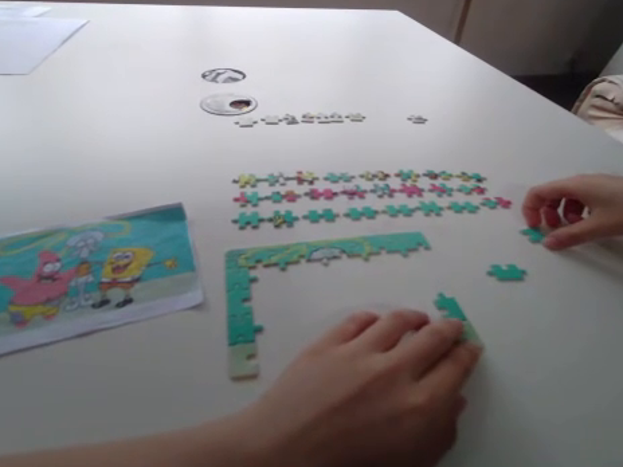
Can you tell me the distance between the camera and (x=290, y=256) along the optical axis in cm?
32.1

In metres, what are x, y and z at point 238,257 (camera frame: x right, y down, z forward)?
(-0.051, 0.020, 0.319)

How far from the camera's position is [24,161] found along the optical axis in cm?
117.2

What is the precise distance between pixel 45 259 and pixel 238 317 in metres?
0.14

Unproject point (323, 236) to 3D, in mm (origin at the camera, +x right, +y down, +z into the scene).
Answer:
(9, 1, 335)

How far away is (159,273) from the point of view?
307mm

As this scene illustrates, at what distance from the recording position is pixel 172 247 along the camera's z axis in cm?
32.1

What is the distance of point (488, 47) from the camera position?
167.9 centimetres

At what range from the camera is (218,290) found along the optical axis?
0.986 feet

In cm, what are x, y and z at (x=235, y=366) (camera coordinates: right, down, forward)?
(-4.1, 9.1, 27.1)

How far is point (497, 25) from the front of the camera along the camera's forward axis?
1584 millimetres

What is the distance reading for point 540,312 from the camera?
30.5cm

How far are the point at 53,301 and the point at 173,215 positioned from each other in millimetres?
100

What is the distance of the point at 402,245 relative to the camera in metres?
0.34
